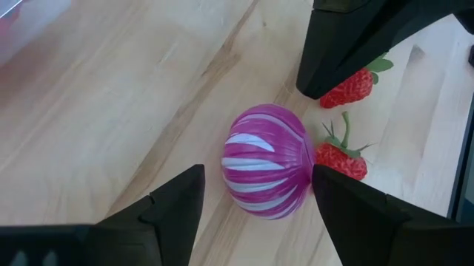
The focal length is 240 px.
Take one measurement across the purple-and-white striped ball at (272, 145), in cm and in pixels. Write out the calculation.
Actual size ≈ 5.1 cm
Opposite edges: (256, 215), (281, 107)
Apparent size = √((281 − 256)² + (215 − 107)²) = 111 px
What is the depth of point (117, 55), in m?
0.126
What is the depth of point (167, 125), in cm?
13.1
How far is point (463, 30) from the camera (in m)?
0.256
